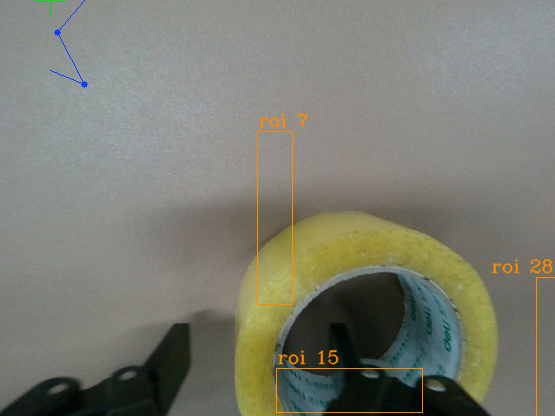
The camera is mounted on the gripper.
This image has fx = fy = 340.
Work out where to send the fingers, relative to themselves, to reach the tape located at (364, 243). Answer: right by 4.2 cm, up by 5.4 cm, back by 3.6 cm
